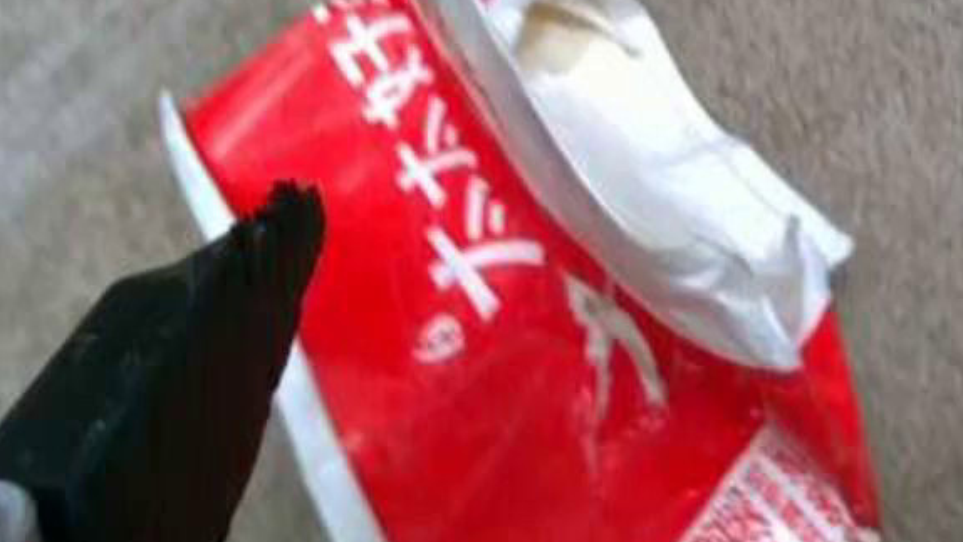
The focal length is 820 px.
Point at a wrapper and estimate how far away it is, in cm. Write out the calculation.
Position in the image: (572, 371)
Opposite edges: (299, 464), (846, 236)
Size in the image = sqrt((846 - 299)^2 + (464 - 236)^2) = 593 px
Physical size ≈ 11.5 cm
Depth = focal length * physical size / size in the image = 820 * 11.5 / 593 = 15.9 cm
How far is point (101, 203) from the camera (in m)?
0.203
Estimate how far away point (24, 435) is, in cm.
7.2
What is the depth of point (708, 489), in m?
0.141
